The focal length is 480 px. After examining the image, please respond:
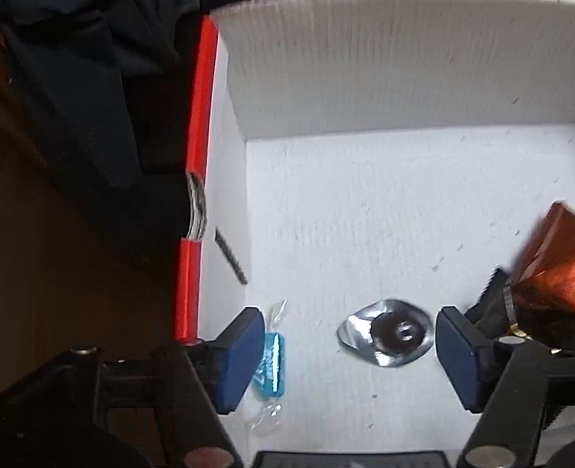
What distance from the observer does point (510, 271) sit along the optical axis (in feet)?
0.843

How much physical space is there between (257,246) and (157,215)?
0.542 metres

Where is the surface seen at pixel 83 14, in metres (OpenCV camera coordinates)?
(-0.301, -0.304, 0.596)

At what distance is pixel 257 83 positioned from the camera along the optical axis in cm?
26.4

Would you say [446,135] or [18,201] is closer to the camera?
[446,135]

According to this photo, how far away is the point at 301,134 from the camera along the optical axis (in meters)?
0.307

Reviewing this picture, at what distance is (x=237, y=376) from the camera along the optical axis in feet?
0.370

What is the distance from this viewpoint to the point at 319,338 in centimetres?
25.7

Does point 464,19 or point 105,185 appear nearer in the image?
point 464,19

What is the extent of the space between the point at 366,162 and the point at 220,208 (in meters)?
0.119

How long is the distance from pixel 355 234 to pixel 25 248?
1120 millimetres

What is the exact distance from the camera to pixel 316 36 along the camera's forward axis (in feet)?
0.774

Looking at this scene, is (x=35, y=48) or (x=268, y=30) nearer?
(x=268, y=30)

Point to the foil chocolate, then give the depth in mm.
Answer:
(388, 339), 247 mm

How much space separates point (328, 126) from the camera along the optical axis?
0.300m

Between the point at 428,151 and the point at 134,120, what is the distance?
0.557 metres

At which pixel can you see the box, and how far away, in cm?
(420,77), 26.3 cm

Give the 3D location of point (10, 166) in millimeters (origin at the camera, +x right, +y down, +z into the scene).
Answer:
(-823, -182, 1244)

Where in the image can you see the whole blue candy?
(271,364)

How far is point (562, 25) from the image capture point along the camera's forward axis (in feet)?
0.714
